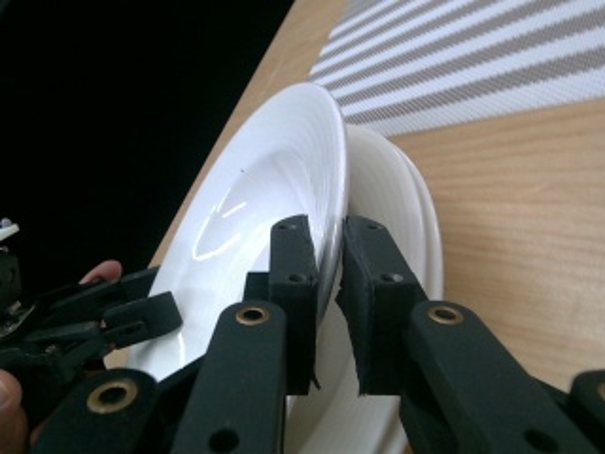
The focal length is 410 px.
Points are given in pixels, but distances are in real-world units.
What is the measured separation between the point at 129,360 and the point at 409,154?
0.210 meters

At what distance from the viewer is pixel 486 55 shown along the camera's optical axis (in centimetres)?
21.3

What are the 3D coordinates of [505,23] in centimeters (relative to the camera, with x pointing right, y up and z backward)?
(10.5, 10.5, -21.4)

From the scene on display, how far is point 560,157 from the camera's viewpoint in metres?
0.155

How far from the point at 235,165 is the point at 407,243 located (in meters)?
0.156

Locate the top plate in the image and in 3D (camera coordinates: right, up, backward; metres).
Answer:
(271, 180), at (-0.018, 0.026, -0.232)

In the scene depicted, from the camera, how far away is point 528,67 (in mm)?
188

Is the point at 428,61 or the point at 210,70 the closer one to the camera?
the point at 428,61

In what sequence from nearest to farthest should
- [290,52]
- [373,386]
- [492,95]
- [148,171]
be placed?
[373,386] < [492,95] < [290,52] < [148,171]

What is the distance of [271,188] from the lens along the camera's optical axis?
0.234 m

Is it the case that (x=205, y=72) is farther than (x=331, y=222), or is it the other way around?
(x=205, y=72)

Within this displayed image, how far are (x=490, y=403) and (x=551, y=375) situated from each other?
90mm

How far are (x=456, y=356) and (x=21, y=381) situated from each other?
0.833ft

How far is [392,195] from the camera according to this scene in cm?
14.2

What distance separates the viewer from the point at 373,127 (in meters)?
0.263

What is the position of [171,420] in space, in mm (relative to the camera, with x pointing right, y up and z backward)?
(-20, -29, -62)

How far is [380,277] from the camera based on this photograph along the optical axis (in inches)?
3.05

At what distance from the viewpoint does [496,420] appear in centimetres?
5.0
